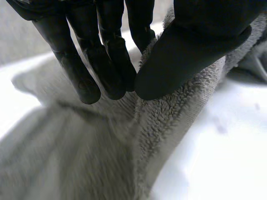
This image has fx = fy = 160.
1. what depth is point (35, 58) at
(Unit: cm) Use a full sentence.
From where the picture was taken, point (35, 58) is about 63.6 cm away.
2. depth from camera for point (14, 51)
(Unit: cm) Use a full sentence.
The camera is separated from point (14, 51) by 59.7 cm.
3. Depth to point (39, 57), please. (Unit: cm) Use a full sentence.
Seen from the camera, point (39, 57) lies at a depth of 64.1 cm.
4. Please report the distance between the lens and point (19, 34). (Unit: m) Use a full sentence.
In this image, the depth of point (19, 34) is roughly 0.583 m.
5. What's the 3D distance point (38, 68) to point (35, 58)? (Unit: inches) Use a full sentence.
The distance separating point (38, 68) and point (35, 58) is roughly 4.9 in.
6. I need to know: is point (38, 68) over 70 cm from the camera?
No
